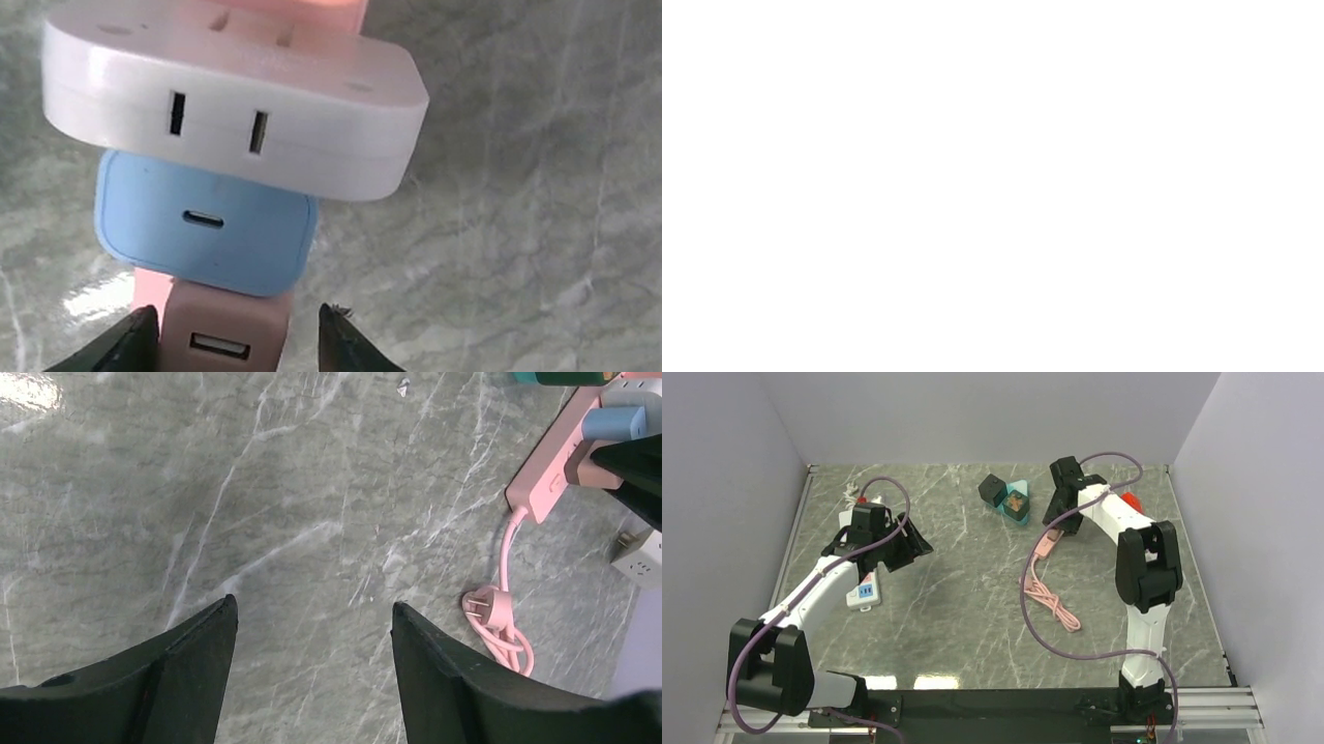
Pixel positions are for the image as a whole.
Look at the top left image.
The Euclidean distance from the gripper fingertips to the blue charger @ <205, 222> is 0.040m.
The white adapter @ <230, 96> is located 0.071m from the end effector's fingertips.
